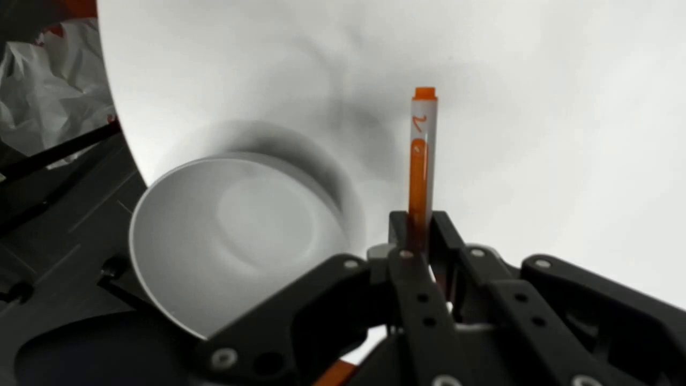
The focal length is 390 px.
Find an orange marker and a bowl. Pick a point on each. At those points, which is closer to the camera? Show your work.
Orange marker: at (420, 172), depth ≈ 15.3 cm
Bowl: at (246, 241), depth ≈ 36.0 cm
Comparison: 15.3 < 36.0
Closer: orange marker
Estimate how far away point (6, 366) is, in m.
1.67
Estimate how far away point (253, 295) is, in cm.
36.1
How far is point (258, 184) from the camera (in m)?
0.34
